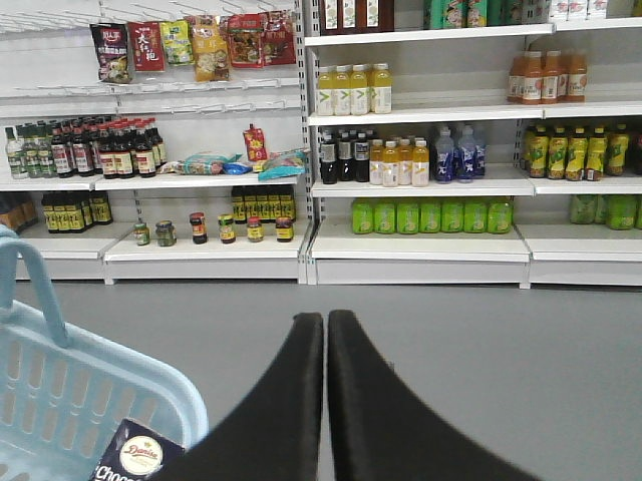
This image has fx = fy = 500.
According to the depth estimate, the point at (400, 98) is 7.3 feet from the camera.
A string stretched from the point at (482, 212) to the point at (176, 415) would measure 6.5 feet.
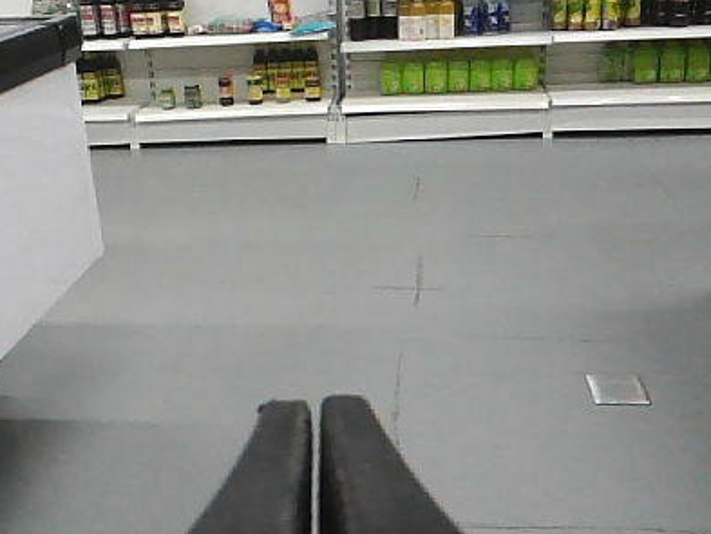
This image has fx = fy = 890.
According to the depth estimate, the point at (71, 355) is 7.3 feet from the camera.
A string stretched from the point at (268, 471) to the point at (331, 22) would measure 13.1 feet.
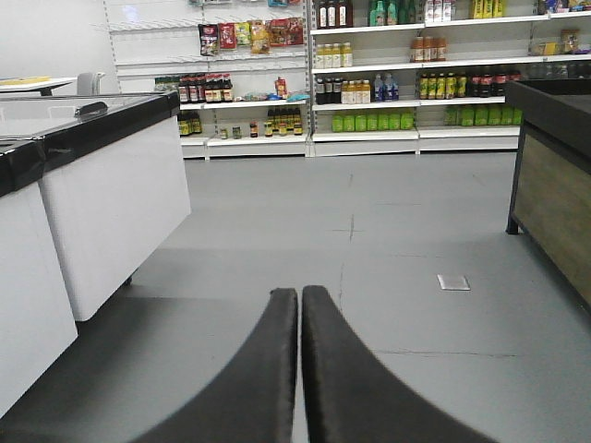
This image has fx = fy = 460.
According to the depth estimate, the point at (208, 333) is 5.6 feet from the camera.
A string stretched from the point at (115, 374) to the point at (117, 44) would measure 11.5 feet.
